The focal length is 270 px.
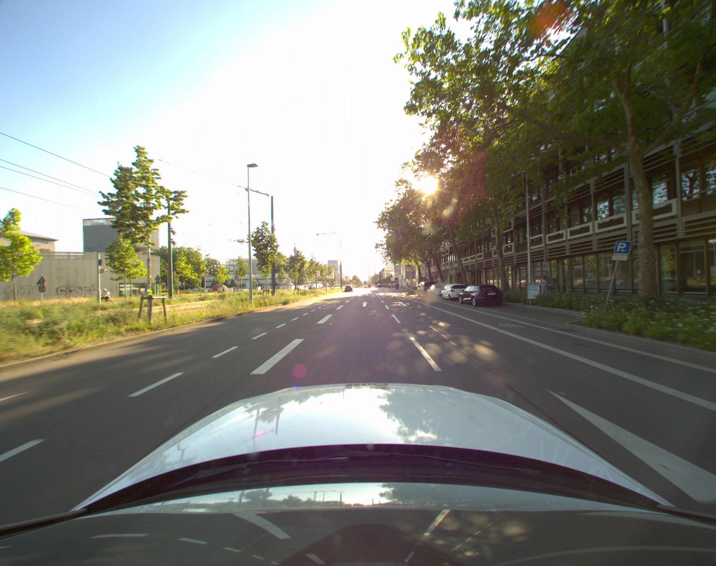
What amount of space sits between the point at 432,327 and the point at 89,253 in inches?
1950

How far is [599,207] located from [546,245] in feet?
15.0

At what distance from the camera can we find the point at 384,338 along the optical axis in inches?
290

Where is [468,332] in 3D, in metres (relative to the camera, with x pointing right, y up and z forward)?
(3.25, -1.56, 8.25)

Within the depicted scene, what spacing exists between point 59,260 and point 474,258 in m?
54.9

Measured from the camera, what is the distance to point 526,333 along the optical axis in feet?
26.7

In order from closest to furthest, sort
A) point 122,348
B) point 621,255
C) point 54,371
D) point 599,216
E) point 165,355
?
point 54,371 < point 165,355 < point 122,348 < point 621,255 < point 599,216

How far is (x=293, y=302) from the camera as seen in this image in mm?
22330

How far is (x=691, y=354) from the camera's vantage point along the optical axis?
5.70 metres

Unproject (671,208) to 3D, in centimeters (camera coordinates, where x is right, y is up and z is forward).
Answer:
(1595, 373, 1386)

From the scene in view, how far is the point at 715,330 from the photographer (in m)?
5.86

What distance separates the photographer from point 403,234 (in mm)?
31436

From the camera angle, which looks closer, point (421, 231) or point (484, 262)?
point (421, 231)

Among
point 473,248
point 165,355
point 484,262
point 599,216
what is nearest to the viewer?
point 165,355

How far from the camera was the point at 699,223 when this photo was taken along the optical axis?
13.6 metres

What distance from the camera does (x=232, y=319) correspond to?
11463 mm

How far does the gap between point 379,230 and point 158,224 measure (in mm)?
35425

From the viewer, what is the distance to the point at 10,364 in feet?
15.6

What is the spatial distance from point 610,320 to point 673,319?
4.91 ft

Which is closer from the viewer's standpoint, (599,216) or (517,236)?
(599,216)

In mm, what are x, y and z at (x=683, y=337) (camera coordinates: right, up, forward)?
(7482, -1298, 6250)

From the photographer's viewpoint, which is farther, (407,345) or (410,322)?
(410,322)

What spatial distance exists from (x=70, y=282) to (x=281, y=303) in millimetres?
35302
